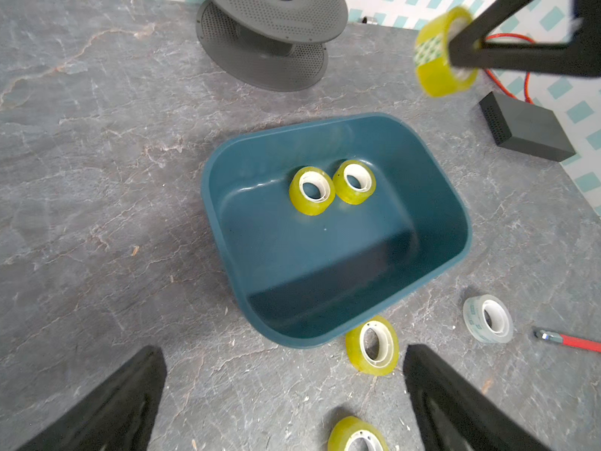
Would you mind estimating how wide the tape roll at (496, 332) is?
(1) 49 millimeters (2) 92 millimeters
1
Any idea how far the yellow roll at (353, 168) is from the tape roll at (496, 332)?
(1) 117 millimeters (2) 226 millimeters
2
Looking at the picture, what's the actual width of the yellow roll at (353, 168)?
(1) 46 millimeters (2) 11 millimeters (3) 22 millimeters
1
